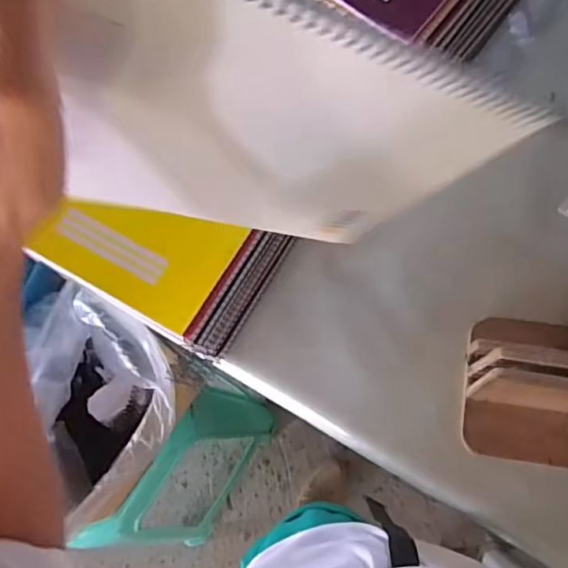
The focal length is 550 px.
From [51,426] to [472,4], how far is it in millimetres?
630

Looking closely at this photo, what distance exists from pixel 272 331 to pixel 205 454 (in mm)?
820

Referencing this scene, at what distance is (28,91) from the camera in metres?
0.178

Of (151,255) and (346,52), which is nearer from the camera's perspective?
(346,52)

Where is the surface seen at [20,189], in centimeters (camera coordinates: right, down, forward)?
(-8.9, -3.1, 20.0)

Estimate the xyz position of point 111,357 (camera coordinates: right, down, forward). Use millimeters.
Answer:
(-193, 86, 644)

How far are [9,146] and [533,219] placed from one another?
1.826 feet

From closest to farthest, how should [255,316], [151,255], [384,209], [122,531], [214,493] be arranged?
1. [384,209]
2. [151,255]
3. [255,316]
4. [122,531]
5. [214,493]

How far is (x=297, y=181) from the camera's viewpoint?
352mm

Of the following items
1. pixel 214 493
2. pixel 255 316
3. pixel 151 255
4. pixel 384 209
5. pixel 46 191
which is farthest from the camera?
pixel 214 493

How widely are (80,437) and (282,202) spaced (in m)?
0.452

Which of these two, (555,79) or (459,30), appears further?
(555,79)

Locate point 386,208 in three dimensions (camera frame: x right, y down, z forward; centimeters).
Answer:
(7.1, -5.1, 37.8)

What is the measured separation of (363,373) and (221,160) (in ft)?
0.967

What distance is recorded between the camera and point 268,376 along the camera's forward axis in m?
0.560

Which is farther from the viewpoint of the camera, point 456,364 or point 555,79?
point 555,79

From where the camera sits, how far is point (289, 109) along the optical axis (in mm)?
281

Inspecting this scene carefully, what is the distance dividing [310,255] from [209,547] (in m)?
0.904

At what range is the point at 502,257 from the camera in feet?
1.957

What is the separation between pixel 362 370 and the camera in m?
0.543

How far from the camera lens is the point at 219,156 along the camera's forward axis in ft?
1.045

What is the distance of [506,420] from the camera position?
0.509 metres

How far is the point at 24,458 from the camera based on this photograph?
286 millimetres
